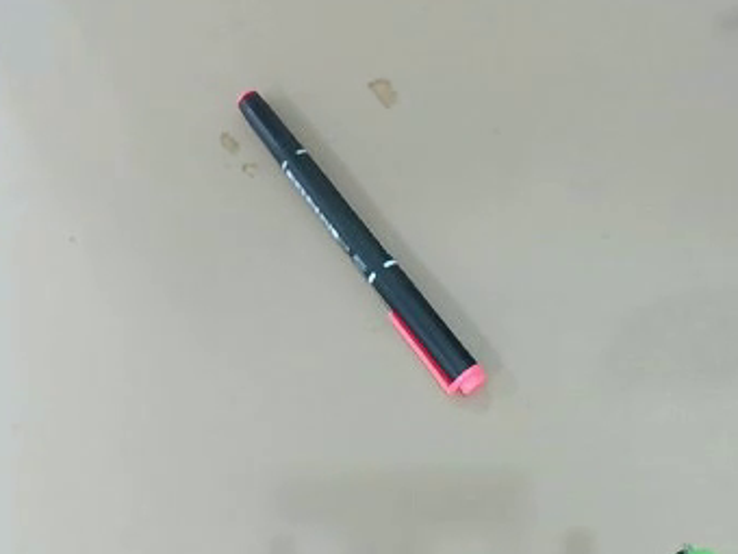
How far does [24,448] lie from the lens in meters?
0.277

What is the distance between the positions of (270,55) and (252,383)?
0.400 feet

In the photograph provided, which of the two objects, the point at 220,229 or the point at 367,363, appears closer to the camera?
the point at 367,363

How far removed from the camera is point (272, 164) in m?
0.278

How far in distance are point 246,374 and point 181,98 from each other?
0.362 feet

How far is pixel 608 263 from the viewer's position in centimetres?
24.4

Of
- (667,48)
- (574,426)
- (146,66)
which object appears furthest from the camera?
(146,66)

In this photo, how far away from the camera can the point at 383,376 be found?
0.828 feet

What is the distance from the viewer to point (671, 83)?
253 millimetres

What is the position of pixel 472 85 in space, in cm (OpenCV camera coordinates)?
(3.5, -6.7, 26.8)

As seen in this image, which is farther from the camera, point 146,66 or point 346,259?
point 146,66

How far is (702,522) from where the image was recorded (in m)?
0.220

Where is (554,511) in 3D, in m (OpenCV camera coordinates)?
(0.057, 0.072, 0.231)

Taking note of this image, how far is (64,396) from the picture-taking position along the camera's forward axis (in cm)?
27.7

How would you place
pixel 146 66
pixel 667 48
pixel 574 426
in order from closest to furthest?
1. pixel 574 426
2. pixel 667 48
3. pixel 146 66

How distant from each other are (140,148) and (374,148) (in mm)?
92

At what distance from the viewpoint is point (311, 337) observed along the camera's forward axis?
0.260m

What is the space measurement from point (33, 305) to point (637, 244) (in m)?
0.222

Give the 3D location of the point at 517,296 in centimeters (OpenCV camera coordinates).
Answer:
(4.7, 0.6, 24.8)

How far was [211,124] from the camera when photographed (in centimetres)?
28.7

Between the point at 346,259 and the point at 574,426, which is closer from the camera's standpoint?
the point at 574,426

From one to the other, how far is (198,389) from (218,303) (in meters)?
0.031

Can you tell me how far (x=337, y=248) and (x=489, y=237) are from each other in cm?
5.1
